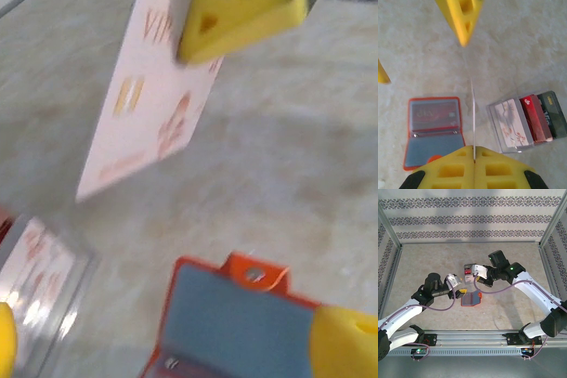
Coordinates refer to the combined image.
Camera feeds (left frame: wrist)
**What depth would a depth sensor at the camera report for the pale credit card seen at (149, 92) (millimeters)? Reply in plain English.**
In this image, the depth of the pale credit card seen at (149, 92) is roughly 116 mm.

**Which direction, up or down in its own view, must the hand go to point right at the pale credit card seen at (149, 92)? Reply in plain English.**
To be aimed dead at the pale credit card seen at (149, 92), I should move in my camera view up.

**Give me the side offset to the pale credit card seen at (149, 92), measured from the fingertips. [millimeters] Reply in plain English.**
The off-center distance of the pale credit card seen at (149, 92) from the gripper centerline is 3 mm left.

